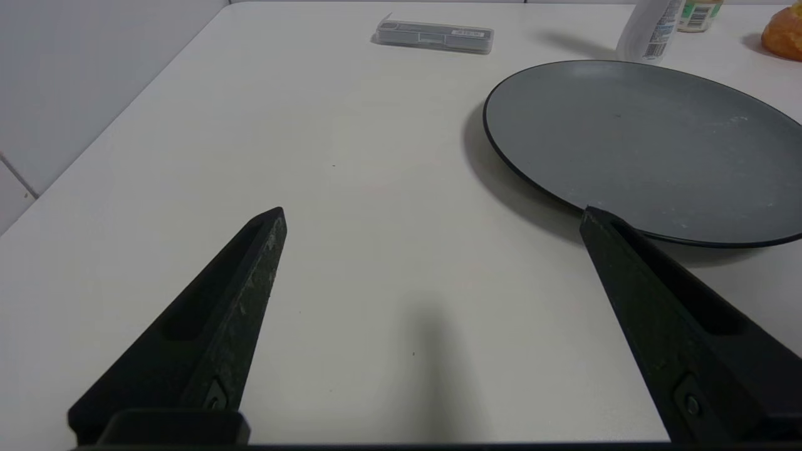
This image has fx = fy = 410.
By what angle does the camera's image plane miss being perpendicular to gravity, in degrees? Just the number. 44
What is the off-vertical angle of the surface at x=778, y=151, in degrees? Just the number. 69
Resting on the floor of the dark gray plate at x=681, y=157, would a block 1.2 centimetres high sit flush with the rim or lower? Yes.
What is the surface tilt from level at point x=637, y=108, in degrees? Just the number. 2
